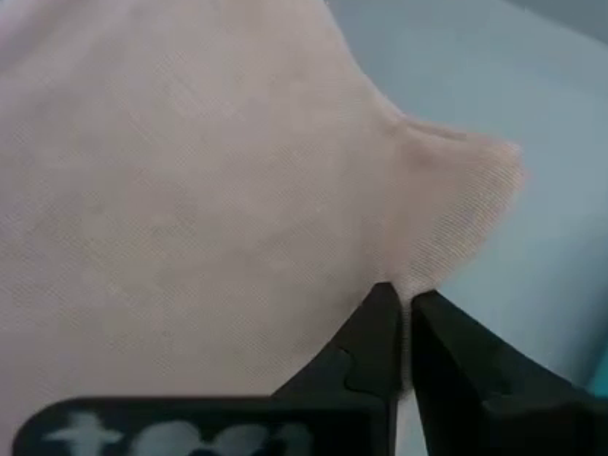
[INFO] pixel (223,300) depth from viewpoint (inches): 5.3
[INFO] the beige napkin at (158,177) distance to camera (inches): 5.2
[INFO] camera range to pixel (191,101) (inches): 5.3
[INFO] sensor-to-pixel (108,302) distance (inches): 5.0
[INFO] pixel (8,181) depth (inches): 4.7
